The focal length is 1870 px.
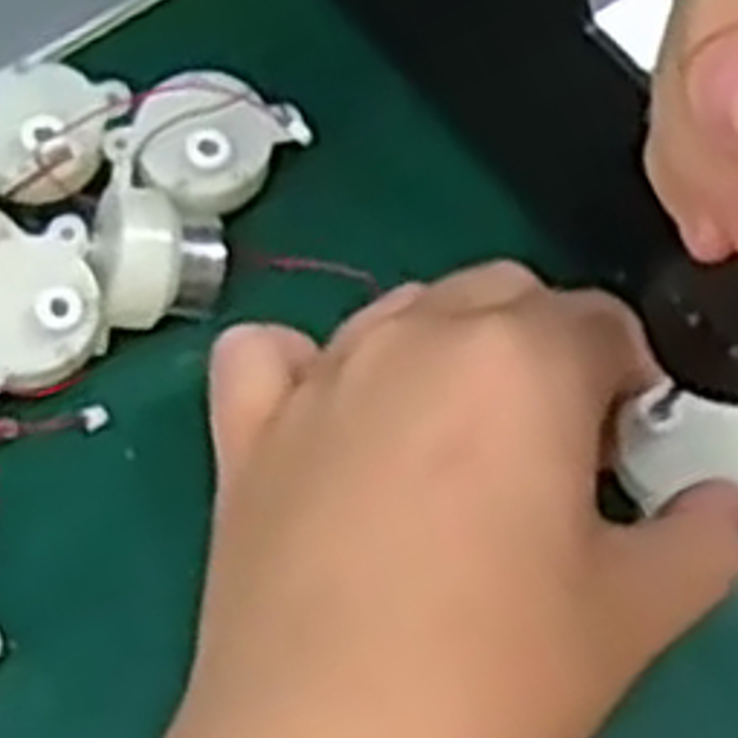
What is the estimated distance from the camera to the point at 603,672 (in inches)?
13.42

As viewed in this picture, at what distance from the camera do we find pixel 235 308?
425 mm

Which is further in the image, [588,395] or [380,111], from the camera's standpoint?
[380,111]

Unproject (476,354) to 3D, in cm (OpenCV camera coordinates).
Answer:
(1.9, -0.3, 34.0)

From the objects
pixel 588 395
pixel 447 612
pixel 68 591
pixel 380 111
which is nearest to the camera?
pixel 447 612

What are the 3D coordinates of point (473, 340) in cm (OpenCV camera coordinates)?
(1.9, -0.5, 34.2)

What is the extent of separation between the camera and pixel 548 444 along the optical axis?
339mm

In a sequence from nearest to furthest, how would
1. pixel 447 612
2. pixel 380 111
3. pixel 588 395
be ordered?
1. pixel 447 612
2. pixel 588 395
3. pixel 380 111

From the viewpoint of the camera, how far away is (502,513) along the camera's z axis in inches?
12.97

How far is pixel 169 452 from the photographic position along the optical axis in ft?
1.386

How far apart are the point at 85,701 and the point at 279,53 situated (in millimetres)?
163

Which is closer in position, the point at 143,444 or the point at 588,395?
the point at 588,395

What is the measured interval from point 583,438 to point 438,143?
0.134 m

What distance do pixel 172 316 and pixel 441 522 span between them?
0.121 metres

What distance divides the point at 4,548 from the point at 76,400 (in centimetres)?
3.7

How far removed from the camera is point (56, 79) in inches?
16.90

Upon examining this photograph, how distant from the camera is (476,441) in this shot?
0.329m

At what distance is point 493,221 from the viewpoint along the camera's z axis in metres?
0.455

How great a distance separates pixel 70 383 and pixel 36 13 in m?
0.109

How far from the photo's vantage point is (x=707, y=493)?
0.391 metres

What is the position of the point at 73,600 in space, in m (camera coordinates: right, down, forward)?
(-0.064, 0.050, 0.407)

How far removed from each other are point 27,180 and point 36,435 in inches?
2.26
